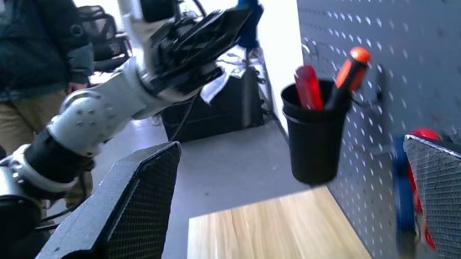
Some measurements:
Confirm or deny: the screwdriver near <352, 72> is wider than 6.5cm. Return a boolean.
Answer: False
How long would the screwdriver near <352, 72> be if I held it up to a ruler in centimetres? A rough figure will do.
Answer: 7cm.
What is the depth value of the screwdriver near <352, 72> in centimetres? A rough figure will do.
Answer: 35cm.
